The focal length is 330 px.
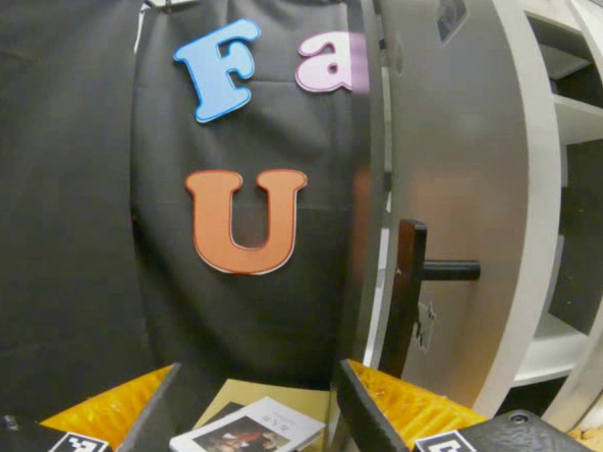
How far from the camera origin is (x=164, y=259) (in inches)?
34.77

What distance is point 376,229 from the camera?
1.101 feet

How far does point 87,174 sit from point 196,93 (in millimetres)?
408

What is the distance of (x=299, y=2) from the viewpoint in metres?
0.788

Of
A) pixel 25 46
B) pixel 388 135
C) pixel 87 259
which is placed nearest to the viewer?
pixel 388 135

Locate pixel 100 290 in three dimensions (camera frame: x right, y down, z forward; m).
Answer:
(-0.488, 0.183, 0.674)

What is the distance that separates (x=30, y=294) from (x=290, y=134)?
2.565 feet

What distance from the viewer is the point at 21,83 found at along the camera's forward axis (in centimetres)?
41.2

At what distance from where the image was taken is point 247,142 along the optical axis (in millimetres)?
857

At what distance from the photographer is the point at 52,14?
1.368ft

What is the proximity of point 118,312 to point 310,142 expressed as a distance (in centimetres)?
73.2

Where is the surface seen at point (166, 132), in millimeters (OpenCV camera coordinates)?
(-377, -302, 830)

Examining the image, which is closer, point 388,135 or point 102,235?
point 388,135

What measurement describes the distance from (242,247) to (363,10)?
29.08 inches

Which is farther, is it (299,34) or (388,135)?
(299,34)

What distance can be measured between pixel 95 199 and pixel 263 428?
0.693 metres

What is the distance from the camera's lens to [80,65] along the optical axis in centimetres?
55.3

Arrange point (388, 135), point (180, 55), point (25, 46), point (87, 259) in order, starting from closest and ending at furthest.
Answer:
1. point (388, 135)
2. point (25, 46)
3. point (87, 259)
4. point (180, 55)

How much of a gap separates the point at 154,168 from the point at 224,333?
1.976ft

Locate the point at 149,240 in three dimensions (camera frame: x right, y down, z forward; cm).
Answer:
(-44.0, 4.9, 87.0)

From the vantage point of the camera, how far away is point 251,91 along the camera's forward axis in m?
0.831

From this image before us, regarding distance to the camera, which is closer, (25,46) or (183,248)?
(25,46)

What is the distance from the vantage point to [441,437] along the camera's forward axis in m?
0.069
